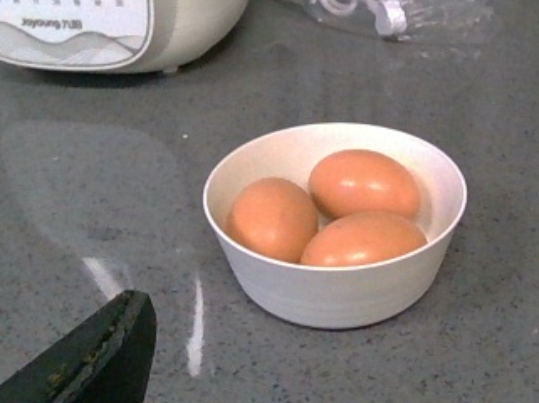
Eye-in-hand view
Which way is the white bowl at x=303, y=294, left or right of the gripper jaws?
A: left
B: right
A: left

Along the approach axis only, how far from the fingertips to the white bowl?
A: 15.2 inches
B: 8.8 inches
C: 5.1 inches
D: 26.3 inches
C: 5.1 inches

What's the forward offset of the top egg at x=355, y=180 from the fingertips along the tool axis?
A: 14.5 inches
B: 7.9 inches
B: 7.9 inches

Check whether the end effector's approach axis comes within 2 inches of the top egg at x=355, y=180.
A: No
B: Yes
A: No

